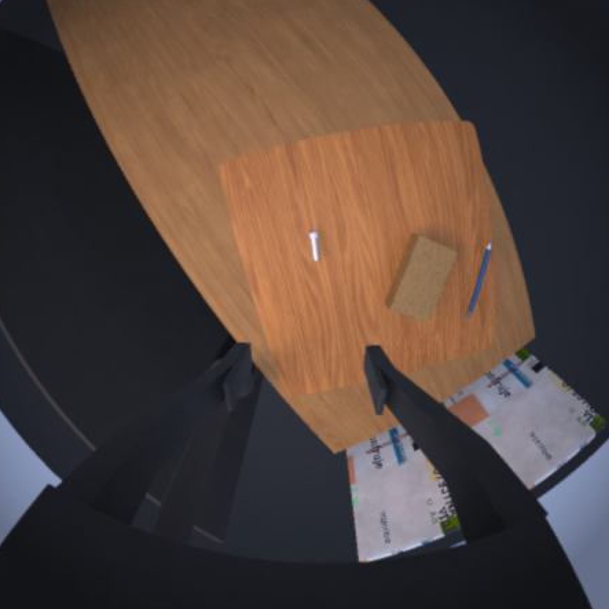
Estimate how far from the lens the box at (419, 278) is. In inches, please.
15.4
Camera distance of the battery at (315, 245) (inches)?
15.8
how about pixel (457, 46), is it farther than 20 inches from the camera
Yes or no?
yes
